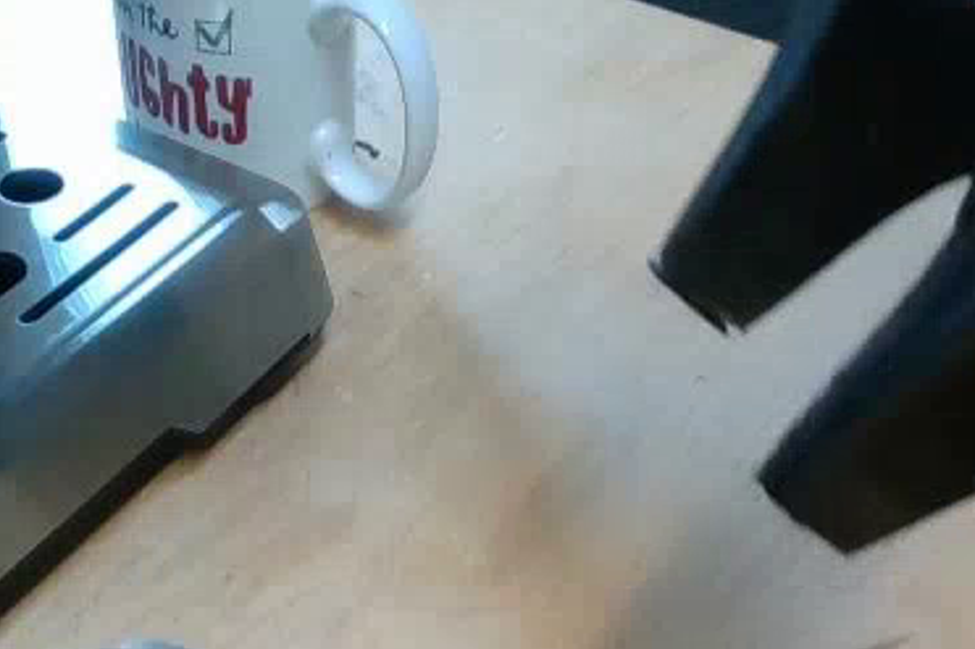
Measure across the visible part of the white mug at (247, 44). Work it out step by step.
Actual span ≈ 10.4 cm
Opposite edges: (119, 44), (424, 44)
Apparent span = 424 - 119 = 305 px
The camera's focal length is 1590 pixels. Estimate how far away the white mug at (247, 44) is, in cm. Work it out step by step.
Depth = focal length * actual span / apparent span = 1590 * 10.4 / 305 = 54.2 cm
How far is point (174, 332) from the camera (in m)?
0.44
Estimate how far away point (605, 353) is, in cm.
51.9
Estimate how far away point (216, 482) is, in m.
0.47
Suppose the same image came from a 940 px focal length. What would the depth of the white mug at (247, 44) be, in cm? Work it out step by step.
Depth = focal length * actual span / apparent span = 940 * 10.4 / 305 = 32.1 cm
